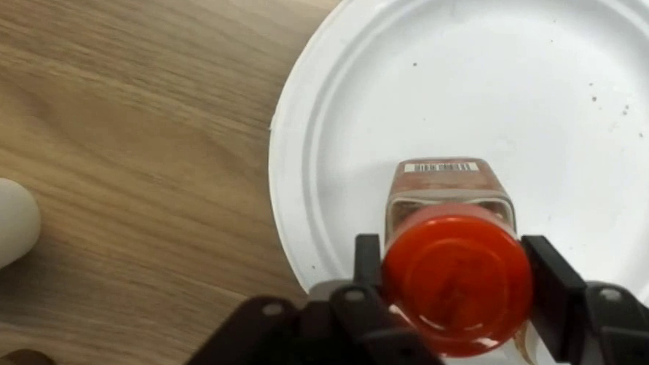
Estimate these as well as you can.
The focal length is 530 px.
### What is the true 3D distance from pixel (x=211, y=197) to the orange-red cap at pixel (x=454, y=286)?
164 mm.

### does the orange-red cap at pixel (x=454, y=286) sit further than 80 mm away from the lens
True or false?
True.

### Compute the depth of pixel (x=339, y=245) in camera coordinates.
271 mm.

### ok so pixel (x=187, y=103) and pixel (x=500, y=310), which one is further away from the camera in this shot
Pixel (x=187, y=103).

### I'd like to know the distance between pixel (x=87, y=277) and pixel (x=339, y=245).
138 mm.

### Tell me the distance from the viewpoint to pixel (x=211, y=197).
281 mm.

